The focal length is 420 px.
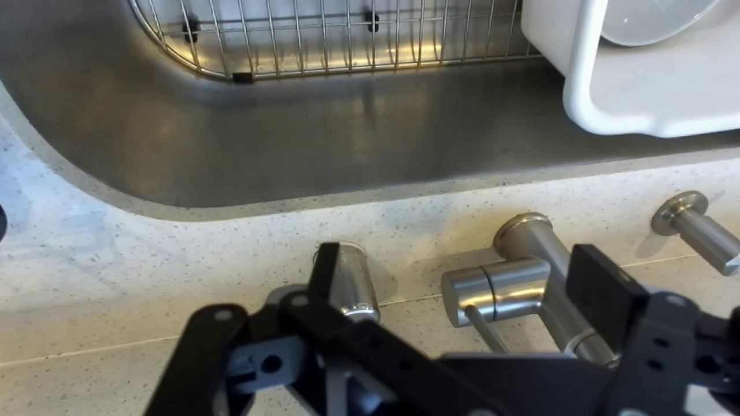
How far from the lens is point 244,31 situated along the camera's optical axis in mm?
449

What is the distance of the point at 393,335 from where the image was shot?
0.305 feet

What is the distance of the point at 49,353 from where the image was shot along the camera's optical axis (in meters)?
0.367

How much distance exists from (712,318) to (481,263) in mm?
285

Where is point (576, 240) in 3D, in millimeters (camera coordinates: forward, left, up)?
(408, -196, -29)

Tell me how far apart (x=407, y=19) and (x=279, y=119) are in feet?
0.614

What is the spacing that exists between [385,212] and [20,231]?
10.04 inches

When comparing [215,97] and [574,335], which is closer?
[574,335]

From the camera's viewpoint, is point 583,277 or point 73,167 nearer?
point 583,277

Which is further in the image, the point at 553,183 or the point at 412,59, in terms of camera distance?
the point at 412,59

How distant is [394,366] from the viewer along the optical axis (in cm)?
8.4

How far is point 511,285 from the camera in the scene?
1.059 feet

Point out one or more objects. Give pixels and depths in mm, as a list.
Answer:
- small metal pump [694, 230]: 388 mm
- short metal cylinder [355, 280]: 326 mm

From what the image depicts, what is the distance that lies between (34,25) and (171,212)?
148 millimetres

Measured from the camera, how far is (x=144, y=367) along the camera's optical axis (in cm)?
36.1

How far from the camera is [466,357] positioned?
0.096 metres

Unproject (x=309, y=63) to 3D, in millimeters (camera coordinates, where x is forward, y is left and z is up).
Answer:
(483, 72, 166)

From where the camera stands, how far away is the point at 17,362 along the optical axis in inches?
14.29
